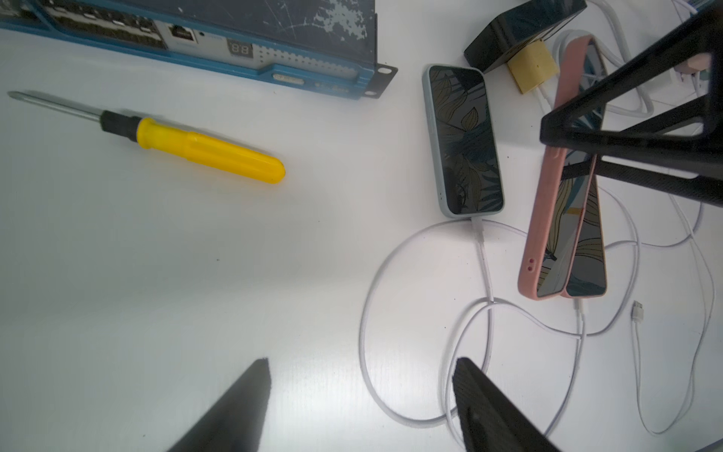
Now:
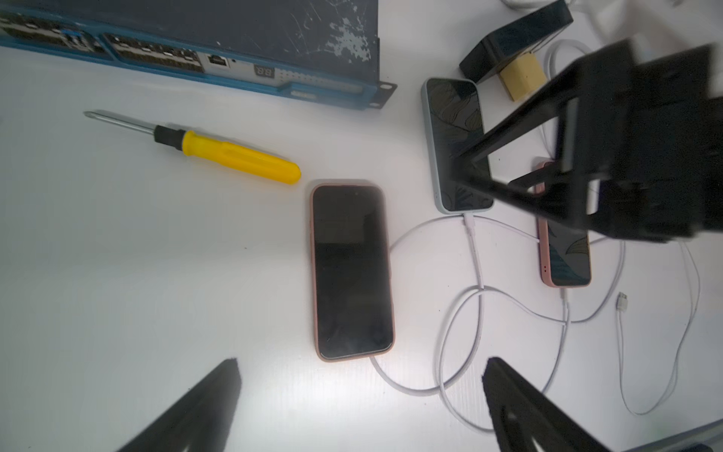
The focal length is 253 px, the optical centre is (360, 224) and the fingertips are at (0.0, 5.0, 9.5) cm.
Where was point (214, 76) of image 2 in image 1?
[179, 54]
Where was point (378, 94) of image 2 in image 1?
[375, 80]
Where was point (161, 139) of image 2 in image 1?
[110, 128]
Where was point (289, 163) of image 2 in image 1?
[270, 158]
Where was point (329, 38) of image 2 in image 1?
[318, 11]
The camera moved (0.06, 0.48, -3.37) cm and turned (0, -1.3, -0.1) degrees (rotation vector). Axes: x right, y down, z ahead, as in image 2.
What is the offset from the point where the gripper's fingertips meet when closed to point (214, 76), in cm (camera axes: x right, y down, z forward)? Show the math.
Match in image 1: (179, 54)
Lens distortion: small
Corrected for the turn = (179, 54) rotated by (0, 1.3, 0.1) degrees = (188, 56)
Disparity in x = 188 - 214 = -26 px
Pixels from centre = 188 - 360 = -172 px
Depth = (focal length * move right - pixels from centre * move ahead) / disparity = (253 * 0.06 - (-172) * (-3.37)) / (-26) = (15.18 - 579.64) / (-26) = -564.46 / (-26) = 21.7 cm
Right of the camera ~ -12.6 cm
Down from the camera ~ -11.9 cm
From the fingertips = (right, down, depth) - fingertips = (-12.6, -11.9, 21.7) - (0.0, 5.0, 9.5) = (-12.6, -16.9, 12.2) cm
Between the fingers? no
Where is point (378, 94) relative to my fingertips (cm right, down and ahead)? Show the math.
Match in image 1: (375, 80)
Lens distortion: small
Corrected for the turn = (375, 80) rotated by (0, 1.3, 0.1) degrees = (381, 80)
Disparity in y = 80 - 94 = -14 px
Pixels from centre = 80 - 224 = -144 px
Depth = (focal length * move down - pixels from centre * move ahead) / disparity = (253 * 0.48 - (-144) * (-3.37)) / (-14) = (121.44 - 485.28) / (-14) = -363.84 / (-14) = 26.0 cm
Right of the camera ~ 1.8 cm
Down from the camera ~ -12.5 cm
From the fingertips = (right, down, depth) - fingertips = (1.8, -12.5, 26.0) - (0.0, 5.0, 9.5) = (1.8, -17.5, 16.5) cm
Between the fingers? no
